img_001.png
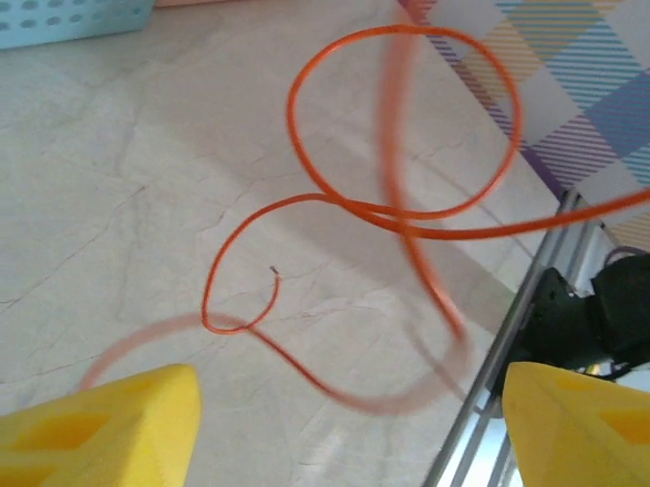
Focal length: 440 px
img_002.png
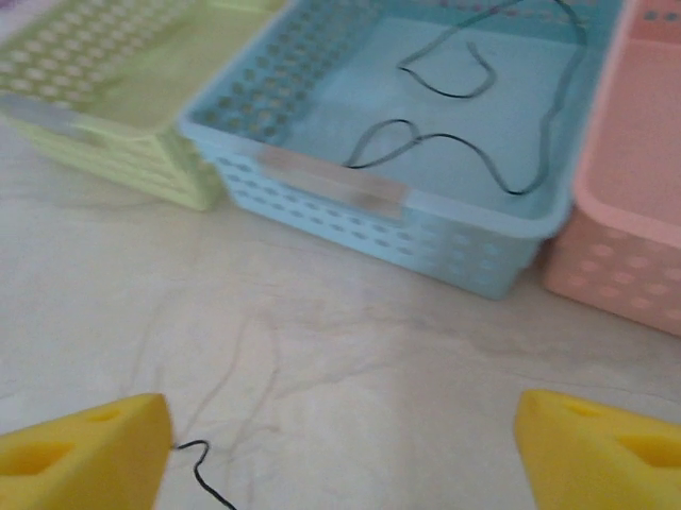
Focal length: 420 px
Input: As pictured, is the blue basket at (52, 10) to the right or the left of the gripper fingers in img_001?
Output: left
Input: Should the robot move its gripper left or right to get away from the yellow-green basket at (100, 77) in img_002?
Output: right
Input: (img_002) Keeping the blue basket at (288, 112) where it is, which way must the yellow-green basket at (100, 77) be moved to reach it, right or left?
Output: right
